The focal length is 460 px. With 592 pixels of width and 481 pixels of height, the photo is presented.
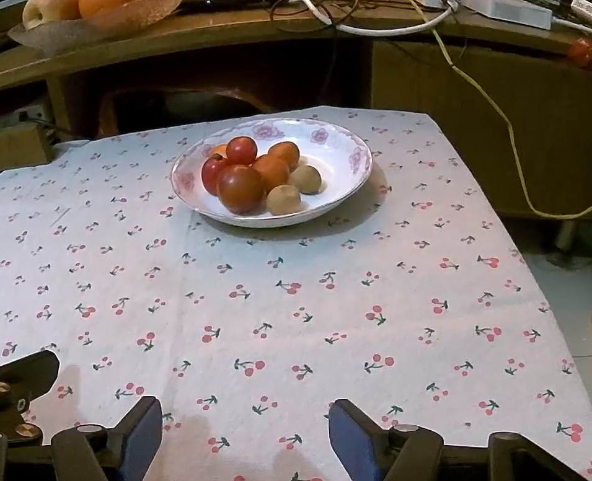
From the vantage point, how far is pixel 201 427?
245 mm

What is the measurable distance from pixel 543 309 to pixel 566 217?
36.3cm

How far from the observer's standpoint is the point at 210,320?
31.2cm

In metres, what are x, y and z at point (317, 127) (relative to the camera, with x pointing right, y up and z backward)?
(0.024, 0.118, -0.472)

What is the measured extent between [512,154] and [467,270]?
13.03 inches

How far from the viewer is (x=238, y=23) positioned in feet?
1.611

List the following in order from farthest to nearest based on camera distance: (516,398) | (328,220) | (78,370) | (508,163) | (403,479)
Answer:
1. (508,163)
2. (328,220)
3. (78,370)
4. (516,398)
5. (403,479)

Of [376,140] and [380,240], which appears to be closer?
[380,240]

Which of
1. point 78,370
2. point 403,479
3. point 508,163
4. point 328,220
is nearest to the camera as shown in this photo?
point 403,479

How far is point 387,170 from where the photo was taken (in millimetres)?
454

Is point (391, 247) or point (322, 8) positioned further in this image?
point (322, 8)

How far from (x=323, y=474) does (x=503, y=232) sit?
25.9 cm

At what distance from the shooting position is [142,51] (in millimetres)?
492

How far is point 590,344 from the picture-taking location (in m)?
0.614

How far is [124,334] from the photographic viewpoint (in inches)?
12.02

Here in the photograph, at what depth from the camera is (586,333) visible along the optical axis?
0.633 m

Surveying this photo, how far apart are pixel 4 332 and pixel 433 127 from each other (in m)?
0.501

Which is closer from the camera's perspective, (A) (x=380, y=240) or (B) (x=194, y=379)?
(B) (x=194, y=379)

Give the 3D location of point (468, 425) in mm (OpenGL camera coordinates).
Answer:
(101, -102, -235)

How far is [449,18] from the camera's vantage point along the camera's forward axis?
1.677 ft

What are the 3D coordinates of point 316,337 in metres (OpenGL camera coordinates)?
(0.014, -0.063, -0.293)

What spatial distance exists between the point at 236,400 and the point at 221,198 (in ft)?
0.600

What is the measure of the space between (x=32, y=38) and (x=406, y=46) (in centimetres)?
44.6
